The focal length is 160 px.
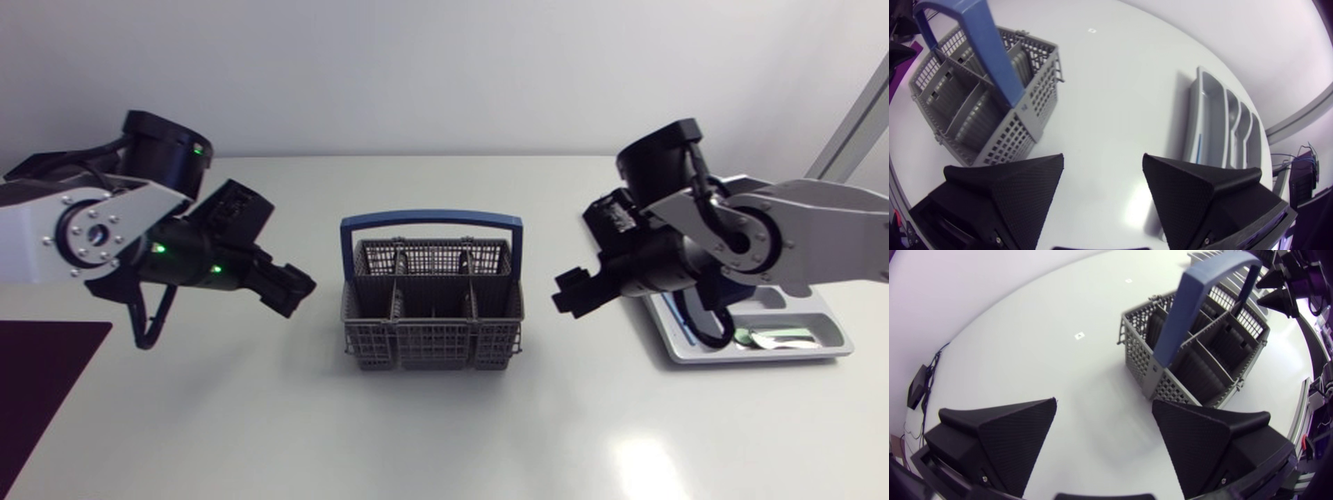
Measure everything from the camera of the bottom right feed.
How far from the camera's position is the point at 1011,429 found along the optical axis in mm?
54

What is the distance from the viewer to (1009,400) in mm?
267

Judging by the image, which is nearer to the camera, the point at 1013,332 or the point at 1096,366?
the point at 1096,366

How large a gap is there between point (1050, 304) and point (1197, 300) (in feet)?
1.322

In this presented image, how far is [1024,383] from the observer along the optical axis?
0.283 metres

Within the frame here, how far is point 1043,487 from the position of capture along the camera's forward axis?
0.602 ft

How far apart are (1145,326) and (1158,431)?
15.7 cm

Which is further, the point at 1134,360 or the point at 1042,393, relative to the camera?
the point at 1042,393

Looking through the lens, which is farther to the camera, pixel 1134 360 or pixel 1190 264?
pixel 1190 264

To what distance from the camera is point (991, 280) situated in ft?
1.316

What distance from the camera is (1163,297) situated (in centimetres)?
18.8

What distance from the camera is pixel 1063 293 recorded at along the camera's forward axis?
0.413 metres

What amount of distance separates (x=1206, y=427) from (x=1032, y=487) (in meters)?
0.280

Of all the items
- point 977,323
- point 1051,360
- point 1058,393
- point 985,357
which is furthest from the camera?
point 977,323

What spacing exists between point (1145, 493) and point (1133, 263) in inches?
24.46

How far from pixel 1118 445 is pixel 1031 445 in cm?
17.6

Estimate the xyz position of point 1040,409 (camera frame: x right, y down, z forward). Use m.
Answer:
(-0.036, 0.026, 0.081)

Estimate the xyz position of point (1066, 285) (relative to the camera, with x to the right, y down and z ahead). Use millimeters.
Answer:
(-117, -239, 434)

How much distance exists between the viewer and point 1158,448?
7.94 inches

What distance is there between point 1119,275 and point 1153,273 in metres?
0.111

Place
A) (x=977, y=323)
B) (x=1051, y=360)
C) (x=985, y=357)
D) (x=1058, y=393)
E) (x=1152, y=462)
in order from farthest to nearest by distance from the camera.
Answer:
1. (x=977, y=323)
2. (x=985, y=357)
3. (x=1051, y=360)
4. (x=1058, y=393)
5. (x=1152, y=462)

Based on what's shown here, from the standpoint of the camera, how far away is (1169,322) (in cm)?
9.7

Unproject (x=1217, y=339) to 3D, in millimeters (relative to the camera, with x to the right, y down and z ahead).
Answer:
(190, -40, 213)
